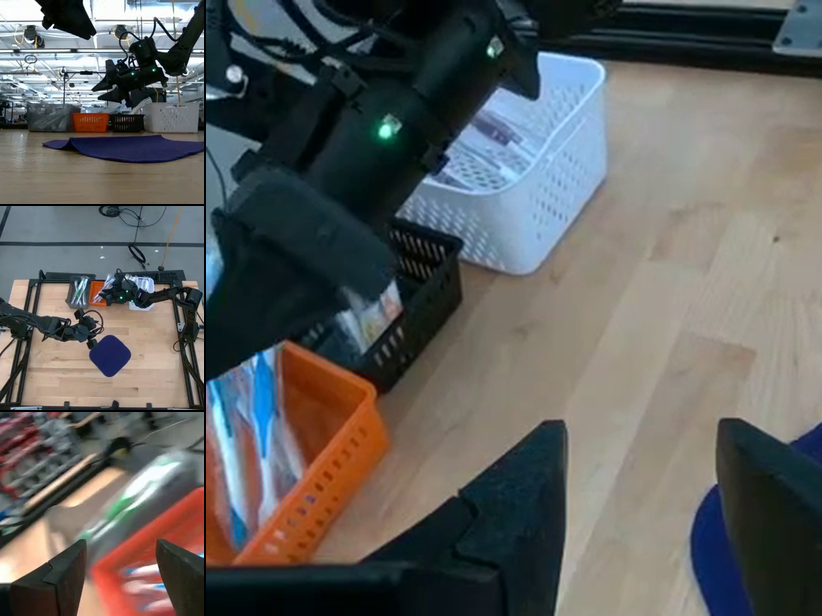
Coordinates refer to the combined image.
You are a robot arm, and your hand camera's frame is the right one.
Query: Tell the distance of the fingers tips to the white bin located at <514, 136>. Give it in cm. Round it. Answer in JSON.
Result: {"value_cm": 40}
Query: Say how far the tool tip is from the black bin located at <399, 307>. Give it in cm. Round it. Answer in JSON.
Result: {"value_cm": 29}
